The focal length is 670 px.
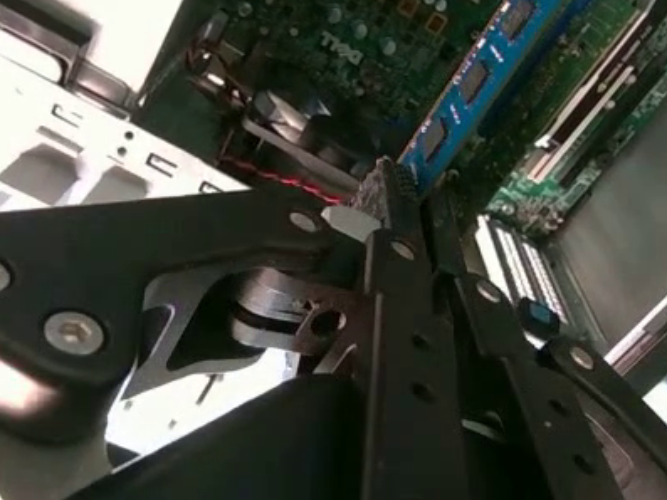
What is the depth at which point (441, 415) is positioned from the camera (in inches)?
3.29

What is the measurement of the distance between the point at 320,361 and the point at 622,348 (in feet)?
0.743

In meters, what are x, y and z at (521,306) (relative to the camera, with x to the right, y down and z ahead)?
(0.089, 0.027, 0.313)

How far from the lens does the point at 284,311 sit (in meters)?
0.116

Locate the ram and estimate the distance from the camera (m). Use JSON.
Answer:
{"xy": [511, 24], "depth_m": 0.161}

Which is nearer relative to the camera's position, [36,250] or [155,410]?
[36,250]

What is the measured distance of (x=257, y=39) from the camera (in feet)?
1.242

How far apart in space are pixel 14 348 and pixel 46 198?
373 mm

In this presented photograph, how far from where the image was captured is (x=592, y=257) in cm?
39.1

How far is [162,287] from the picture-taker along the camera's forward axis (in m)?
0.092

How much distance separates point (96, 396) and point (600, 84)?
30.3cm

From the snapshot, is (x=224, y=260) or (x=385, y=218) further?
(x=385, y=218)

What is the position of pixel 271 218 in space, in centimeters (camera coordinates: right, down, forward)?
(-1.1, -0.5, 11.5)

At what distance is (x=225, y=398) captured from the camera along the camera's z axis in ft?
1.730

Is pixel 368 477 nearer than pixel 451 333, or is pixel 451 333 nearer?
pixel 368 477

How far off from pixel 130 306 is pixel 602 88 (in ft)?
0.959

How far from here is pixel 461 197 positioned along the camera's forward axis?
0.388 metres

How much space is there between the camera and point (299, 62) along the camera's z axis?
38.7 centimetres
